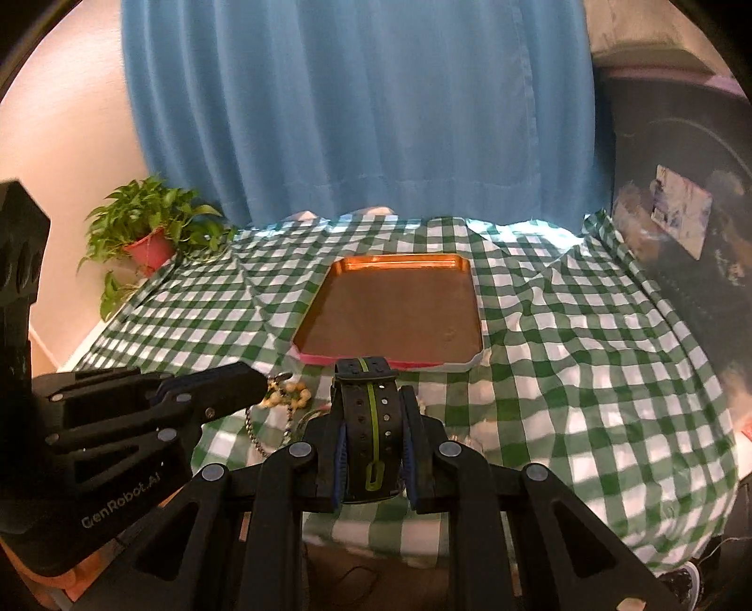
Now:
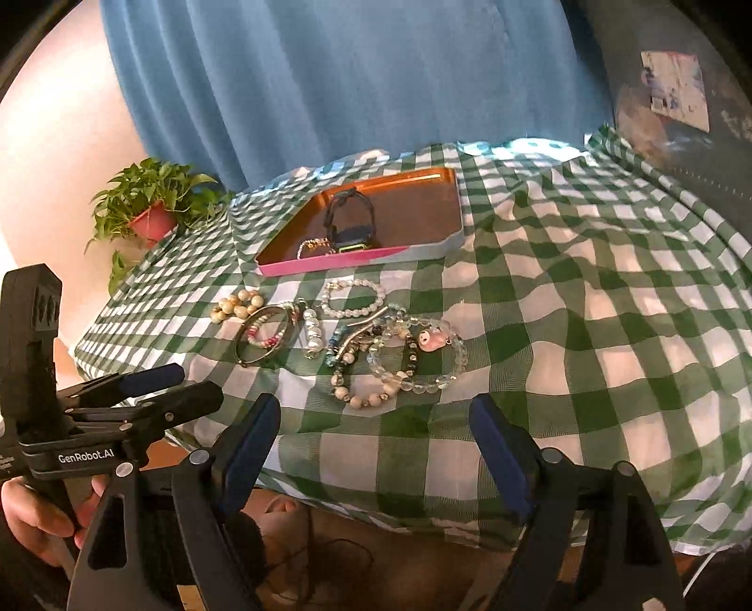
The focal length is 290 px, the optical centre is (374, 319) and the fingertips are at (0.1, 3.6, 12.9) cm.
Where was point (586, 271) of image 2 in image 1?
[571, 396]
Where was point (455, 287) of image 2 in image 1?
[478, 404]
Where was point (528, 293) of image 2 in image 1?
[530, 416]
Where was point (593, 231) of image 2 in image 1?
[581, 353]
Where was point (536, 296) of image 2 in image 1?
[535, 419]
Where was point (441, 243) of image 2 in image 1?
[467, 363]
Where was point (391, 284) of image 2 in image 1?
[428, 396]
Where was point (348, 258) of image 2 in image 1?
[388, 364]
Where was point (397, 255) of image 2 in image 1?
[431, 368]
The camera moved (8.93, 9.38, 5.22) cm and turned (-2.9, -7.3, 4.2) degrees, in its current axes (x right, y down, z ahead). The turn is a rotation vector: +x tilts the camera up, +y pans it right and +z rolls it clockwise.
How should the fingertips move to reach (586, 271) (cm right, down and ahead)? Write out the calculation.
Same point in image 1: (571, 396)
Lens distortion: too large to triangulate
Depth by eye ≈ 17.7 cm
Right of the camera ≈ 16.3 cm
Down from the camera ≈ -3.7 cm
From the fingertips = (right, down, depth) - fingertips = (16.3, -3.7, 17.7) - (0.1, 3.6, 12.9) = (16.2, -7.3, 4.8) cm
If I closed now, would that point be between the fingertips? no
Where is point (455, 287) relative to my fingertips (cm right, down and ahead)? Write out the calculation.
Same point in image 1: (478, 404)
Lens distortion: too large to triangulate
Depth by eye ≈ 22.2 cm
Right of the camera ≈ 6.4 cm
Down from the camera ≈ -2.5 cm
From the fingertips = (right, down, depth) - fingertips = (6.4, -2.5, 22.2) - (0.1, 3.6, 12.9) = (6.3, -6.1, 9.3) cm
If I closed now, would that point be between the fingertips? no
